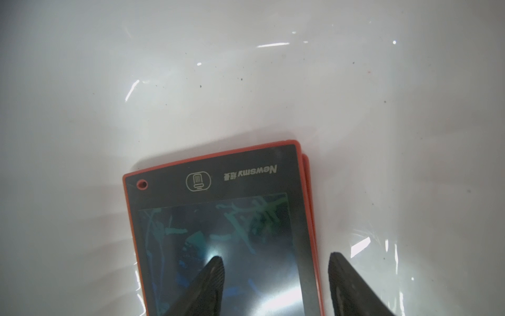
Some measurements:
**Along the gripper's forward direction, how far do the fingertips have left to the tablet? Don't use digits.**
Twenty-eight millimetres

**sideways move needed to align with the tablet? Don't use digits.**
Twenty-one millimetres to the left

